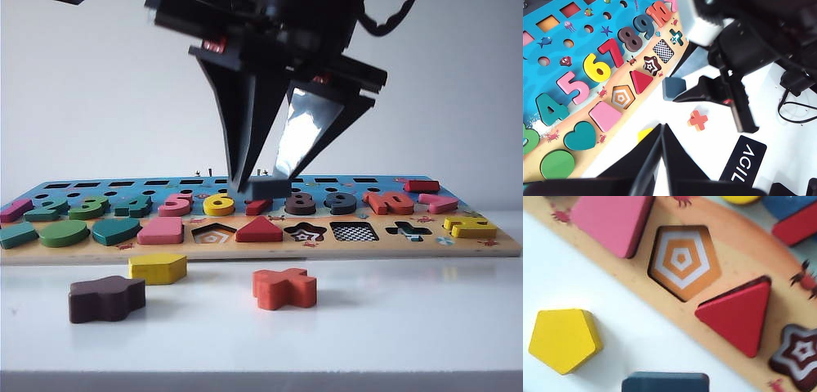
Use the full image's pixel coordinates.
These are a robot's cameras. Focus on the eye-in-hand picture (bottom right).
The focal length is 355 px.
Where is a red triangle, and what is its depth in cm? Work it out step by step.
Location: (739, 313)
Opposite edges: (722, 336), (767, 277)
Apparent size = √((767 - 722)² + (336 - 277)²) = 74 px
Actual size ≈ 3.5 cm
Depth = focal length · actual size / apparent size = 355 · 3.5 / 74 = 16.8 cm
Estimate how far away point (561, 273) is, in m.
0.19
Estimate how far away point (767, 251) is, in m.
0.16
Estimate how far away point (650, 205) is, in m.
0.17
